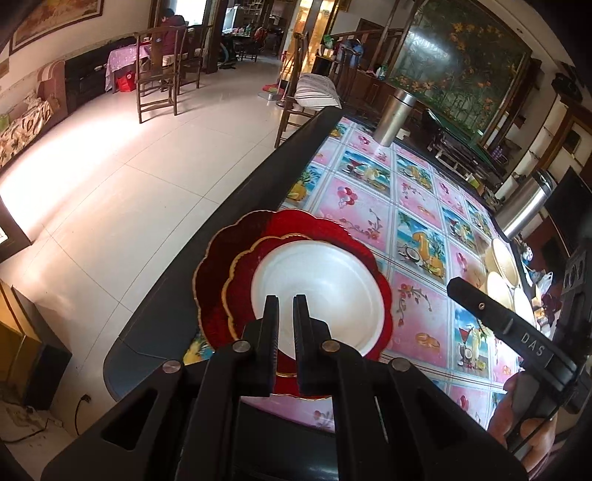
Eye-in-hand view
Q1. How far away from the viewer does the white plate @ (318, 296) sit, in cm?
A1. 22.1cm

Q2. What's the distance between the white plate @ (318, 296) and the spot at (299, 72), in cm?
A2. 199.4cm

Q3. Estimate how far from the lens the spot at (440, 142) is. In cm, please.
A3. 153.5cm

